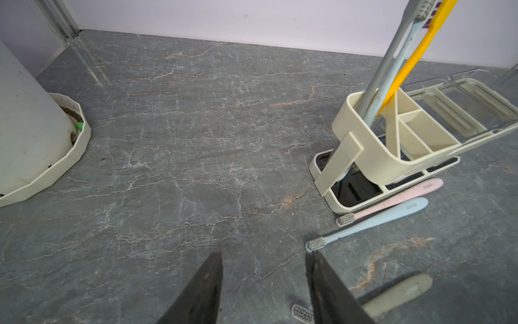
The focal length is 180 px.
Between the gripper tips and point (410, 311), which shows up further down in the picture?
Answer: point (410, 311)
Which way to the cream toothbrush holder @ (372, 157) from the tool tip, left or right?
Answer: right
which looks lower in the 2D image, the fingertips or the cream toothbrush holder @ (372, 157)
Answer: the fingertips
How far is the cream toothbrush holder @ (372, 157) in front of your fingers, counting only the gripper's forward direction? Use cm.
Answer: 7.7 cm
